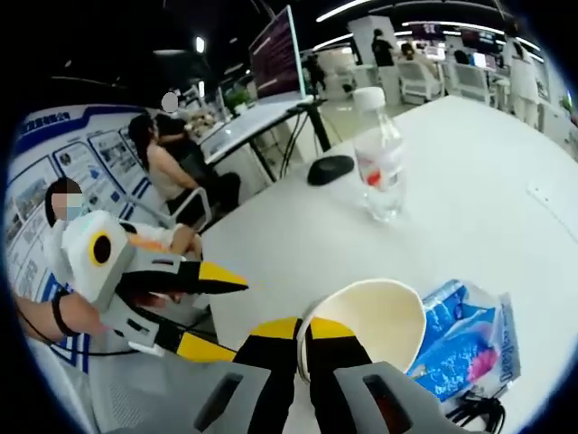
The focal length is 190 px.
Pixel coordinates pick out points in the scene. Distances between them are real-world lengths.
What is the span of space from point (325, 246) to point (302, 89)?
0.31 meters

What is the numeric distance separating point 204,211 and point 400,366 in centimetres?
131.0

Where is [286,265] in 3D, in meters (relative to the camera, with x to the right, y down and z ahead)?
(-0.016, 0.057, 0.269)

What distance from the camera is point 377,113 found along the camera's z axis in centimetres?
15.8

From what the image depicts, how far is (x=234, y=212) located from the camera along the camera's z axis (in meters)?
0.43

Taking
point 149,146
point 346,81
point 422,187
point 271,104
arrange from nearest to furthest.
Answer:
point 422,187 < point 271,104 < point 149,146 < point 346,81

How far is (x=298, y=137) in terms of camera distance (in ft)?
5.20

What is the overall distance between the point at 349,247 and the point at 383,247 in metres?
0.04

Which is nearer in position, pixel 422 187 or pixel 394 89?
pixel 422 187

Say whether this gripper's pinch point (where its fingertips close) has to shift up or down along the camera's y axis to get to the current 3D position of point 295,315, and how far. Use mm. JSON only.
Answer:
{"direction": "down", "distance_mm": 52}

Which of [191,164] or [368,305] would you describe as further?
[191,164]

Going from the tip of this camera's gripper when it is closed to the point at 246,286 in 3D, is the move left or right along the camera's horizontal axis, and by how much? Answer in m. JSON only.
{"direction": "left", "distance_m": 0.060}

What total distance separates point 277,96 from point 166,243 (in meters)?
0.63

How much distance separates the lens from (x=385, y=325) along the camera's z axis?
105mm

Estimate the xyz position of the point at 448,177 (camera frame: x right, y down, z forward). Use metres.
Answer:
(0.269, -0.086, 0.257)

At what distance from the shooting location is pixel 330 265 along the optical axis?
0.24 metres

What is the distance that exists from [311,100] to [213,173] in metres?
1.24

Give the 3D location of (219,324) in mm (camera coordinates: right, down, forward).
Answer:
(-114, 144, 236)

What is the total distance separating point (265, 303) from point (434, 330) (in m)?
0.20

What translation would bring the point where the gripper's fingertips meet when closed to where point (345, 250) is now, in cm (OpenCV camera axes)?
(5.2, -2.1, 12.1)

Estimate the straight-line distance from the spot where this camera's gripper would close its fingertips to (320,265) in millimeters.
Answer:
123

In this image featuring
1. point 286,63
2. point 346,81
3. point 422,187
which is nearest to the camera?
point 422,187

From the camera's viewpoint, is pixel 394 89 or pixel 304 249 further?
pixel 394 89

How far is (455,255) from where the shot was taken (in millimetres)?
176

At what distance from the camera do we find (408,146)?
0.36m

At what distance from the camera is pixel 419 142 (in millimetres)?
356

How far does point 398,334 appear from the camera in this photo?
100mm
